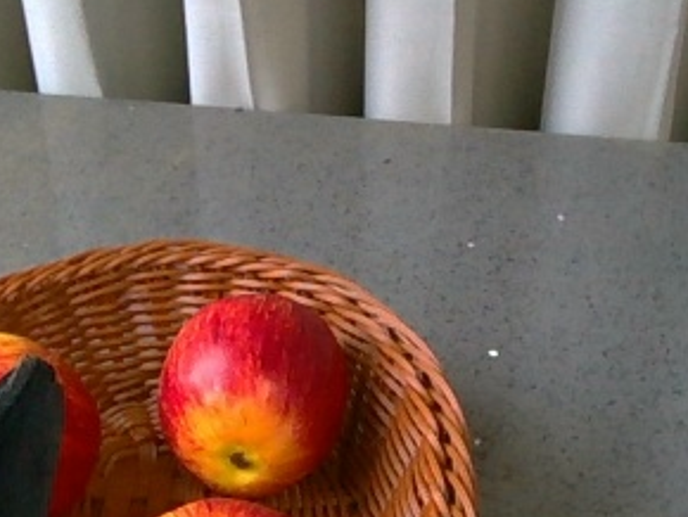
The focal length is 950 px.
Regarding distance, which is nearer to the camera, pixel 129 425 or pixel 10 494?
pixel 10 494

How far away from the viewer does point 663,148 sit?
2.147 ft

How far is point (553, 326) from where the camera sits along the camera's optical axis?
49.3 centimetres

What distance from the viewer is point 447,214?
58.0 centimetres

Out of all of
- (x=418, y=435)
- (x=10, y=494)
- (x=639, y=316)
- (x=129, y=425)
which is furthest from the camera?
(x=639, y=316)

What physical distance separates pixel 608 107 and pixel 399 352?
0.358m

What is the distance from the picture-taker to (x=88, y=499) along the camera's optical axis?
378mm

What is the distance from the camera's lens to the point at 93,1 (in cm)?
64.9

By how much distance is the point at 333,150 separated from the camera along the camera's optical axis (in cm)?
64.6

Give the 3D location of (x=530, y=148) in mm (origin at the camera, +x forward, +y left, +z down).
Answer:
(652, -129, -77)

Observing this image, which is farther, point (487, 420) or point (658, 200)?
point (658, 200)

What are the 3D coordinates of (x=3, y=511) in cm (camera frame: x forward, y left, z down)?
(8.7, 3.1, 2.3)

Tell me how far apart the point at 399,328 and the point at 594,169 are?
0.305 metres

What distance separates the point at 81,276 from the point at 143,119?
0.291m

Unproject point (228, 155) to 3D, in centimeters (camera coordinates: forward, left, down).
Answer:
(63.8, 7.7, -7.0)

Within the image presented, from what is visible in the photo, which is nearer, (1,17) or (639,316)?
(639,316)

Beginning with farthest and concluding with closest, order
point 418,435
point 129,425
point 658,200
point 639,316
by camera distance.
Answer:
point 658,200, point 639,316, point 129,425, point 418,435

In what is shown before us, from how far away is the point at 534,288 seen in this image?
1.703 ft

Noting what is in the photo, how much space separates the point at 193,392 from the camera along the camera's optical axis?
0.342 metres

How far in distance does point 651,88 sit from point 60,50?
41.8cm

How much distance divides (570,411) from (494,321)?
0.071m

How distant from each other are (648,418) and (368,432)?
0.490 feet

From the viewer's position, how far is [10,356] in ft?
1.108
